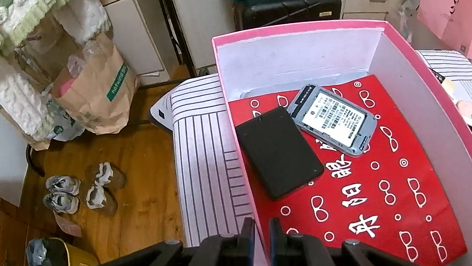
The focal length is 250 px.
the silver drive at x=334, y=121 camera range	0.276m
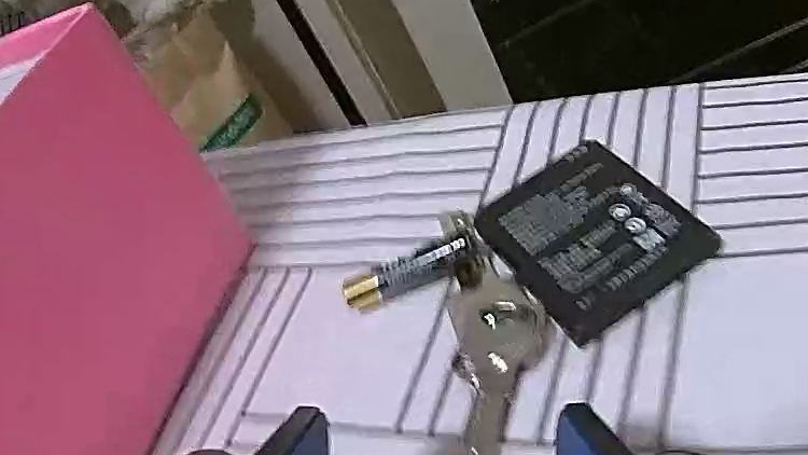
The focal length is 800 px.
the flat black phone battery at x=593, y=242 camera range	0.223m
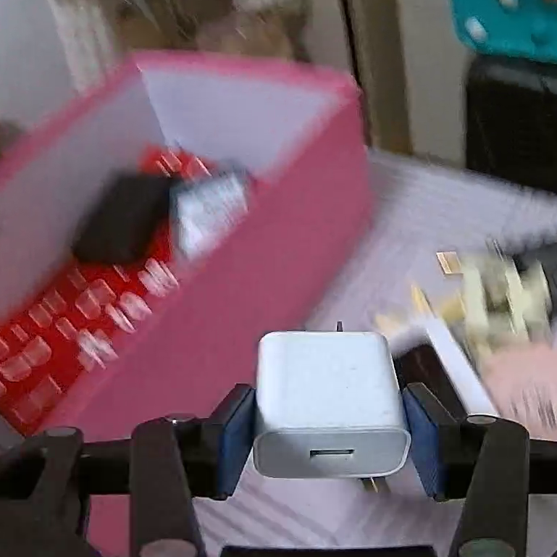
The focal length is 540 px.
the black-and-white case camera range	0.266m
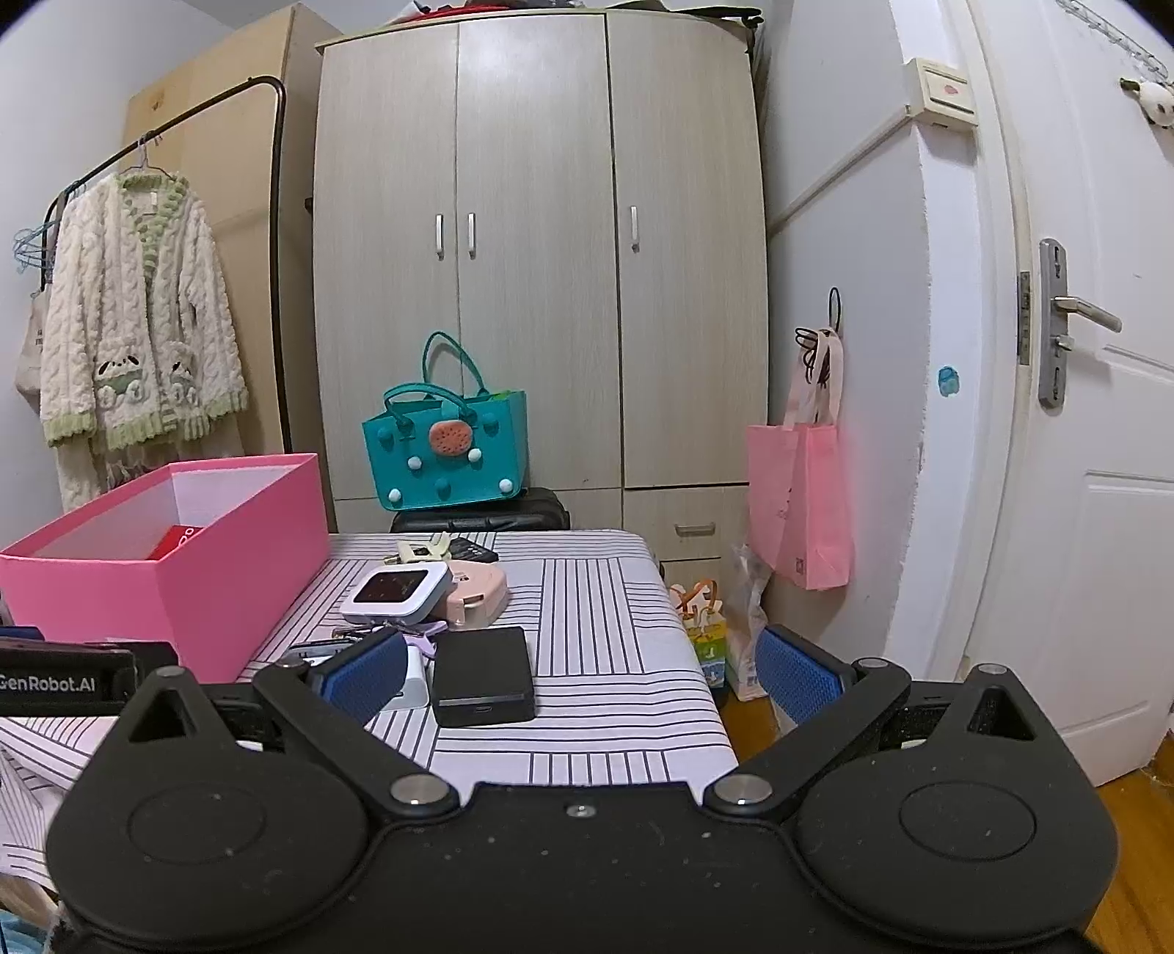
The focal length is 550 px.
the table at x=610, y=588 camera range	0.477m
